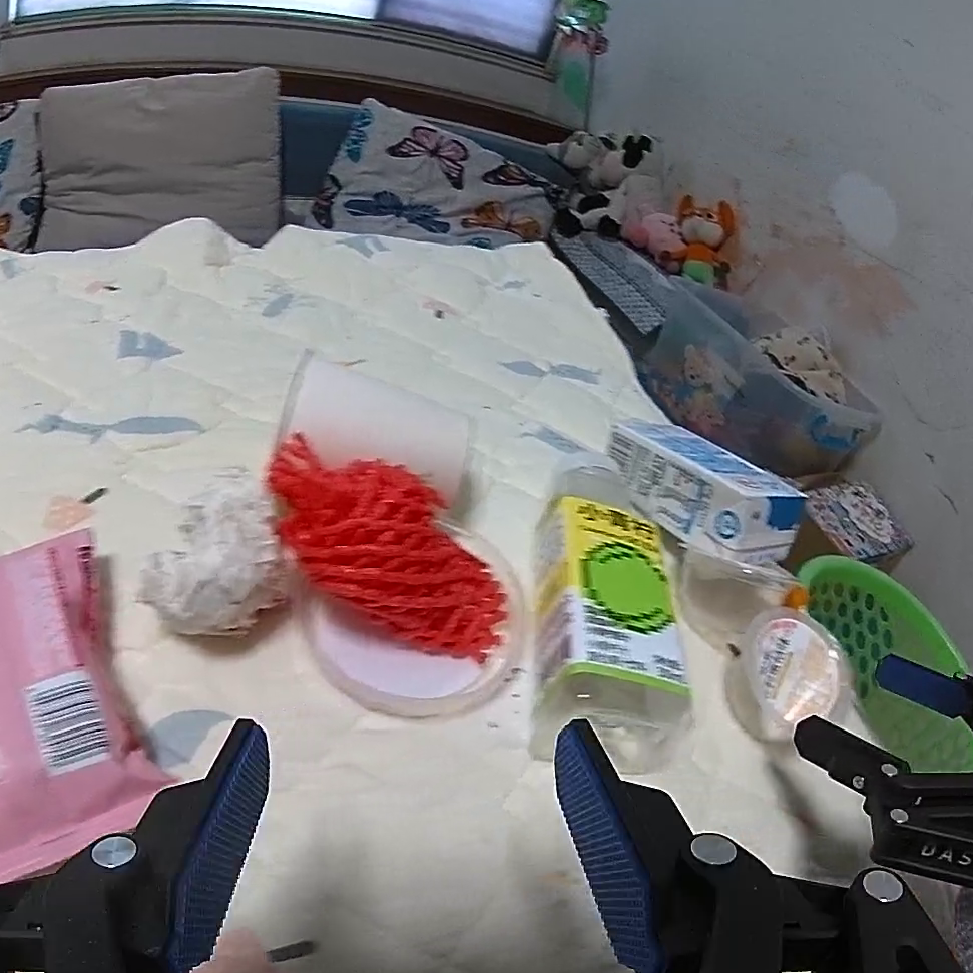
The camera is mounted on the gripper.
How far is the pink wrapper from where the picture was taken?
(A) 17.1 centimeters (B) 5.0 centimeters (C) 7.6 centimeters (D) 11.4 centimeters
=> (A)
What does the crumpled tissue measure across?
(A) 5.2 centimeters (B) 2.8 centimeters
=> (A)
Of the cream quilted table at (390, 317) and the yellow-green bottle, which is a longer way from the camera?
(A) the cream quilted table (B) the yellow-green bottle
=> (A)
